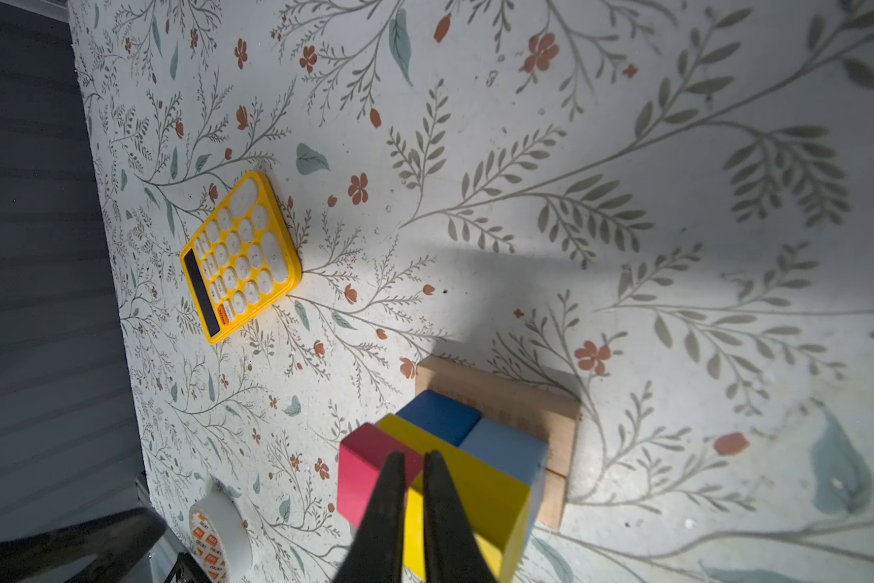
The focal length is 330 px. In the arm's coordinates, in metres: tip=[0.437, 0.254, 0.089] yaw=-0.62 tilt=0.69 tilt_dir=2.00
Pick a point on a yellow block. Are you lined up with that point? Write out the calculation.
Yellow block: pixel (495, 495)
Spot straight below the gripper: (498, 380)
Offset right in the image: about 0.017 m
Offset up in the image: about -0.015 m
Image right, in the arm's axes = (cos(yaw), sin(yaw)) = (cos(-0.62), sin(-0.62)) = (0.814, -0.581)
Image up, in the arm's axes = (-sin(yaw), cos(yaw)) = (0.581, 0.814)
Move = offset right * image right + offset up * image up = 0.017 * (0.814, -0.581) + (-0.015) * (0.581, 0.814) = (0.005, -0.022) m
Target = tip + move = (0.437, 0.254) + (0.005, -0.022) = (0.442, 0.232) m
Distance to move = sqrt(0.005^2 + (-0.022)^2) = 0.023 m
Lined up (within 0.02 m)? 0.023 >= 0.02, so no
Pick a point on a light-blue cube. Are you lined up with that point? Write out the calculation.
Light-blue cube: pixel (501, 446)
Spot straight below the gripper: (498, 380)
Offset right in the image: about 0.009 m
Offset up in the image: about -0.017 m
Image right, in the arm's axes = (cos(yaw), sin(yaw)) = (cos(-0.62), sin(-0.62)) = (0.814, -0.581)
Image up, in the arm's axes = (-sin(yaw), cos(yaw)) = (0.581, 0.814)
Move = offset right * image right + offset up * image up = 0.009 * (0.814, -0.581) + (-0.017) * (0.581, 0.814) = (-0.003, -0.019) m
Target = tip + move = (0.437, 0.254) + (-0.003, -0.019) = (0.434, 0.235) m
Distance to move = sqrt((-0.003)^2 + (-0.019)^2) = 0.019 m
Lined up (within 0.02 m)? 0.019 < 0.02, so yes
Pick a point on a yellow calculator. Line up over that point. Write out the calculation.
Yellow calculator: pixel (242, 269)
Spot straight below the gripper: (498, 380)
Offset right in the image: about -0.200 m
Offset up in the image: about 0.036 m
Image right, in the arm's axes = (cos(yaw), sin(yaw)) = (cos(-0.62), sin(-0.62)) = (0.814, -0.581)
Image up, in the arm's axes = (-sin(yaw), cos(yaw)) = (0.581, 0.814)
Move = offset right * image right + offset up * image up = -0.200 * (0.814, -0.581) + 0.036 * (0.581, 0.814) = (-0.142, 0.146) m
Target = tip + move = (0.437, 0.254) + (-0.142, 0.146) = (0.295, 0.400) m
Distance to move = sqrt((-0.142)^2 + 0.146^2) = 0.204 m
Already lined up (within 0.02 m)? 0.204 >= 0.02, so no
